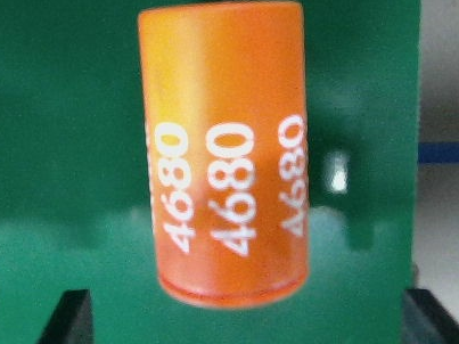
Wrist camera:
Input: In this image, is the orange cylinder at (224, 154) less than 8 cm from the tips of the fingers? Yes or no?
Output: yes
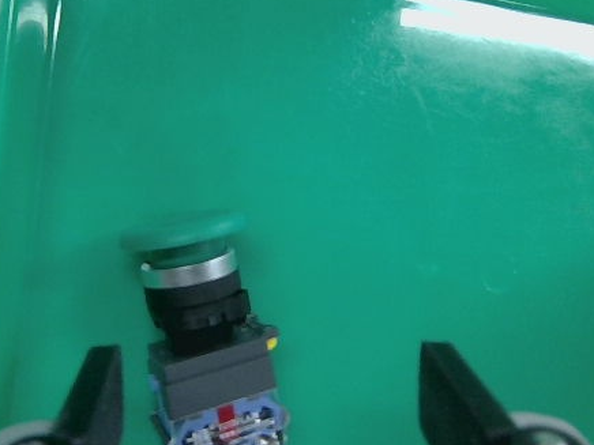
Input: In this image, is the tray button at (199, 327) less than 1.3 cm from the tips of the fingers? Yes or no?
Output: no
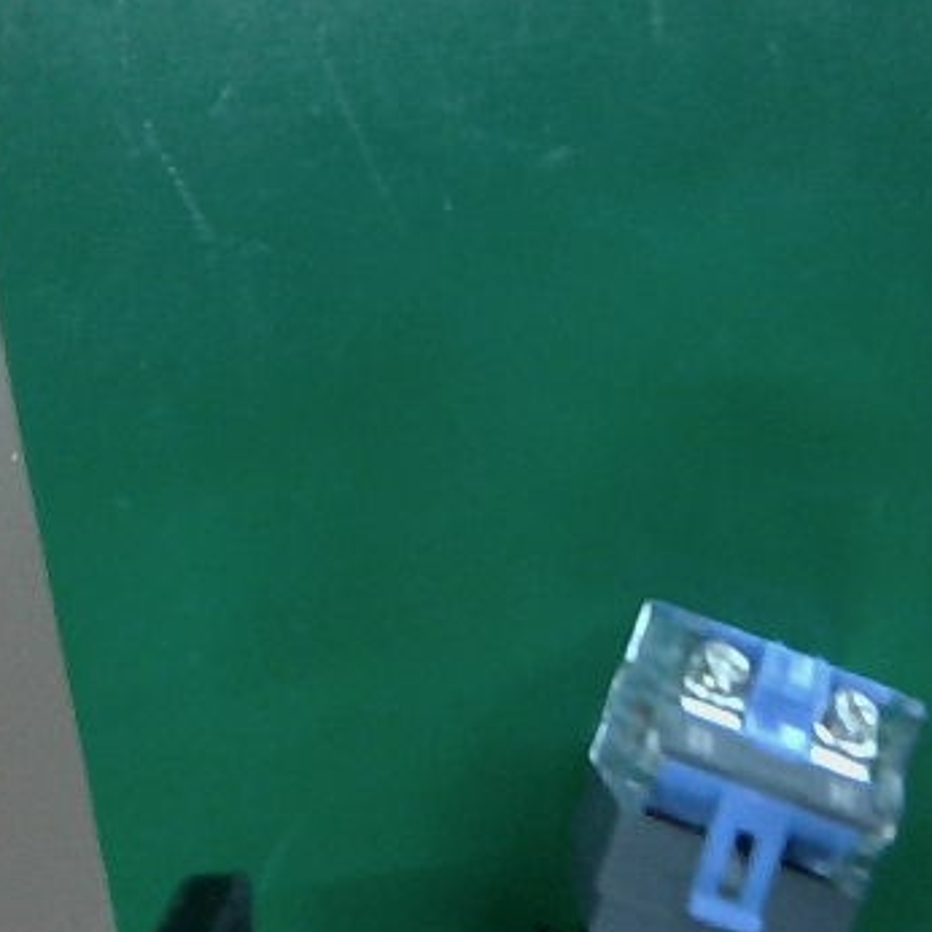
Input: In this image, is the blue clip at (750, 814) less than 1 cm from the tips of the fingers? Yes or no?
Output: no
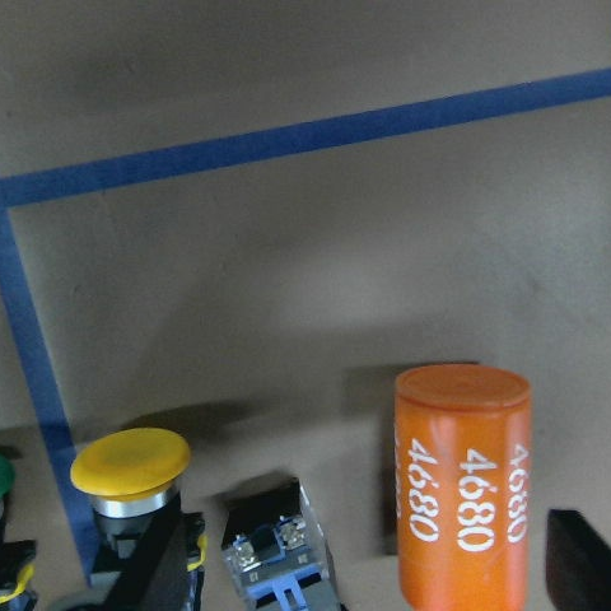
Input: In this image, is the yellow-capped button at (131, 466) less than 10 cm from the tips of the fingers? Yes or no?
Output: yes
